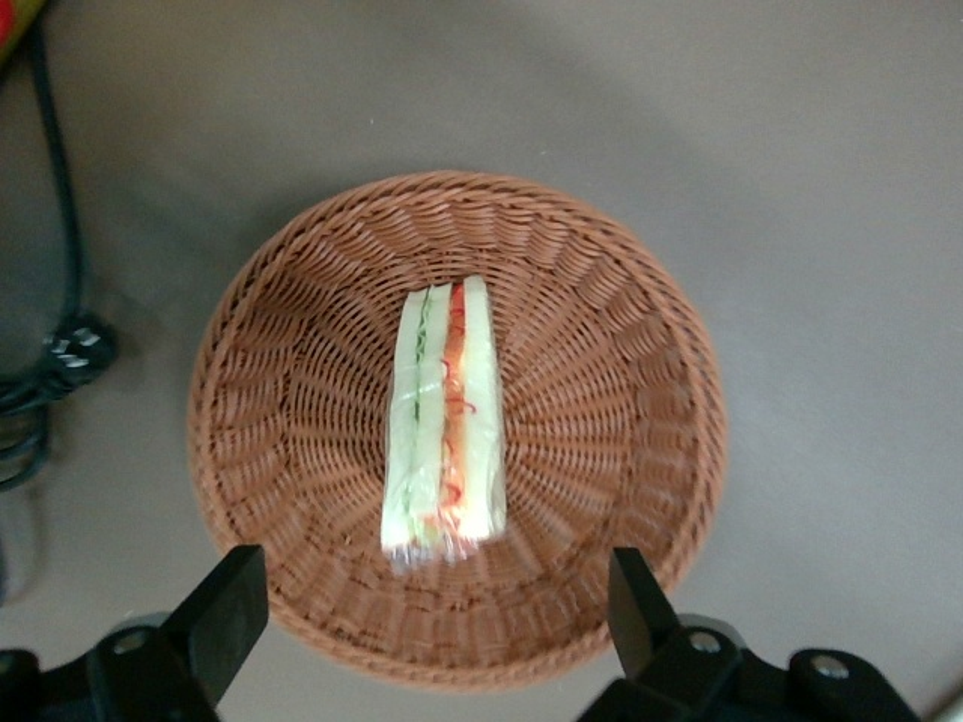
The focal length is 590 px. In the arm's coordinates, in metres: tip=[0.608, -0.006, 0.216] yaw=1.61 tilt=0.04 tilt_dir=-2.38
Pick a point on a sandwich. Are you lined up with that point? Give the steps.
Sandwich: at (440, 427)
Where the gripper would land: (465, 446)
Gap right in the picture ≈ -0.013 m
Gap up in the picture ≈ 0.008 m
Picture right, in the arm's axes = (cos(yaw), sin(yaw)) = (cos(1.61), sin(1.61)) = (-0.039, 0.999)
Picture up, in the arm's axes = (-sin(yaw), cos(yaw)) = (-0.999, -0.039)
Move = gap right · picture right + gap up · picture up = -0.013 · (-0.039, 0.999) + 0.008 · (-0.999, -0.039) = (-0.007, -0.013) m
Goal = tip + move = (0.608, -0.006) + (-0.007, -0.013) = (0.601, -0.019) m
Distance to move = √((-0.007)² + (-0.013)²) = 0.015 m
Lined up (within 0.02 m)? 0.015 < 0.02, so yes
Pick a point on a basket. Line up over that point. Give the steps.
Basket: at (602, 391)
Where the gripper would land: (465, 446)
Gap right in the picture ≈ 0.078 m
Gap up in the picture ≈ 0.012 m
Picture right, in the arm's axes = (cos(yaw), sin(yaw)) = (cos(1.61), sin(1.61)) = (-0.039, 0.999)
Picture up, in the arm's axes = (-sin(yaw), cos(yaw)) = (-0.999, -0.039)
Move = gap right · picture right + gap up · picture up = 0.078 · (-0.039, 0.999) + 0.012 · (-0.999, -0.039) = (-0.015, 0.077) m
Goal = tip + move = (0.608, -0.006) + (-0.015, 0.077) = (0.593, 0.071) m
Distance to move = √((-0.015)² + 0.077²) = 0.078 m
Already lined up (within 0.02 m)? 0.078 ≥ 0.02, so no
